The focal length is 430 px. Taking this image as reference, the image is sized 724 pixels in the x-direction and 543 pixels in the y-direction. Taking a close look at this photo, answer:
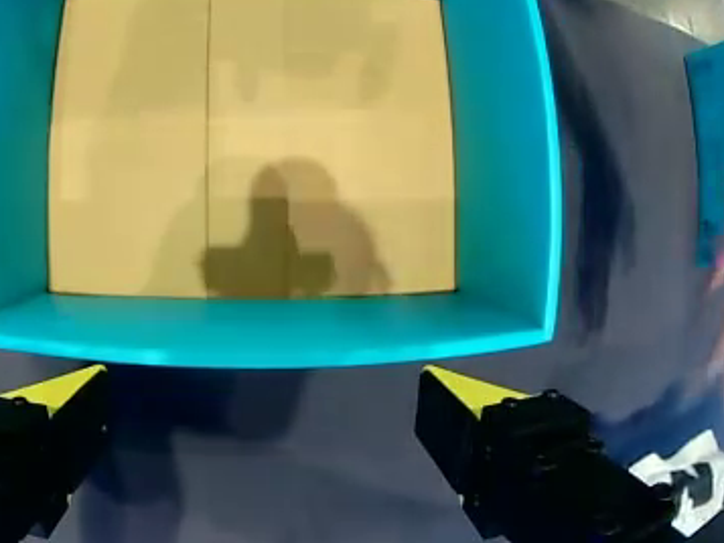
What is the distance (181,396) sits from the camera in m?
0.34

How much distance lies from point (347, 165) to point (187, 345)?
0.649ft

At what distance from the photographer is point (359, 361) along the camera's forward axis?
0.22 m

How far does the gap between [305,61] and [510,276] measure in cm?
23.2

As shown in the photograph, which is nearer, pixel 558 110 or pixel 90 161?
pixel 90 161

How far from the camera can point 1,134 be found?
0.21m

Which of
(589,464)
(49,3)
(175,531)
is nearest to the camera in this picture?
(589,464)

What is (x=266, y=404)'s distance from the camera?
357mm

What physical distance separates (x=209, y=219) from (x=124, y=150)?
0.303ft

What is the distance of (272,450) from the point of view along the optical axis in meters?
0.36

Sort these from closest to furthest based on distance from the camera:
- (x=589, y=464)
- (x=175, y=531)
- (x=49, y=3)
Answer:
(x=589, y=464) → (x=49, y=3) → (x=175, y=531)

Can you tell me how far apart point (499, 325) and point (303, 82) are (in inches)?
9.40

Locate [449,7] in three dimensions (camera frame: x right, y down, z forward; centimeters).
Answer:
(9.0, -22.8, 32.6)

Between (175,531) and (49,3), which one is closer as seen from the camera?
(49,3)

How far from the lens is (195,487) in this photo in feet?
1.17

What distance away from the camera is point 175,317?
0.27 metres

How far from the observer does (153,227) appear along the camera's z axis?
31.1 centimetres

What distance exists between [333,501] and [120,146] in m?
0.39

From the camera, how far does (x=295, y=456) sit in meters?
0.37

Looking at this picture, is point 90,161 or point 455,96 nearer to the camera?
point 90,161

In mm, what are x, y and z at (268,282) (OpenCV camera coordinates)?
(-74, 9, 337)

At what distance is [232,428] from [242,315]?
0.14 m

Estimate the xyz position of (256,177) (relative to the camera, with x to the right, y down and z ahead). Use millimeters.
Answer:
(-82, -74, 325)
